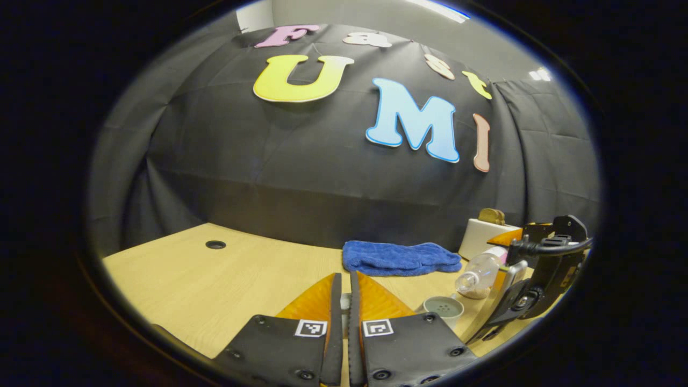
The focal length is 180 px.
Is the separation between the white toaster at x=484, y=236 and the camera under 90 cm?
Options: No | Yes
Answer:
Yes
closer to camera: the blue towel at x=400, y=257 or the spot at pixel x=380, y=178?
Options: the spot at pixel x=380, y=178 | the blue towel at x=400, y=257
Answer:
the blue towel at x=400, y=257
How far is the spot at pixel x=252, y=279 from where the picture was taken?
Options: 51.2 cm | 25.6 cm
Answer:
25.6 cm
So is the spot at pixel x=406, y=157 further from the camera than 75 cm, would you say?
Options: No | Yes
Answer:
No
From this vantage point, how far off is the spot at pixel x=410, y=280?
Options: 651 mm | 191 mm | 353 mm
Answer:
353 mm
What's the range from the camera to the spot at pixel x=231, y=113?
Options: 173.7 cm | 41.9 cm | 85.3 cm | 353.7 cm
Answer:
41.9 cm
